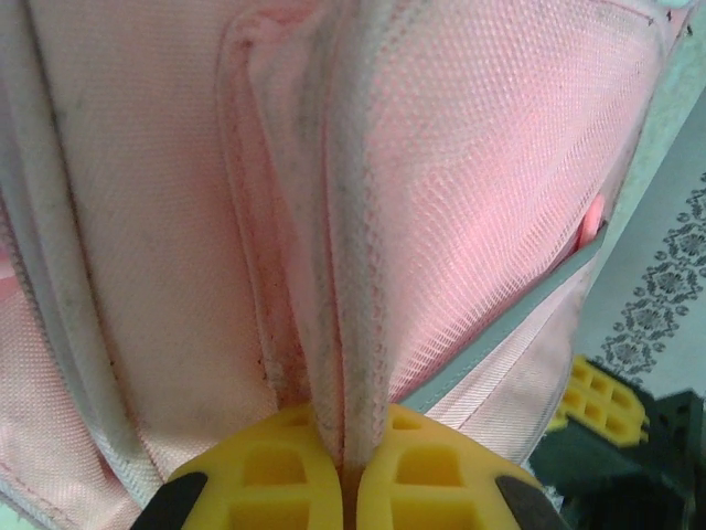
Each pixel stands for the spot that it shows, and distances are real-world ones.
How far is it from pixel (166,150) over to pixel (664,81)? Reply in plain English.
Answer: Around 21.0 in, point to point.
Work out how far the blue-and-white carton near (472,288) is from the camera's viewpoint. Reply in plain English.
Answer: This image doesn't seem to have a blue-and-white carton in it.
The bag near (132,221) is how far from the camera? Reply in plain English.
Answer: Close to 3.2 in.
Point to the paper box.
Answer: I can't find the paper box in this picture.
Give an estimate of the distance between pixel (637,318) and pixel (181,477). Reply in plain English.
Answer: ~28.8 in
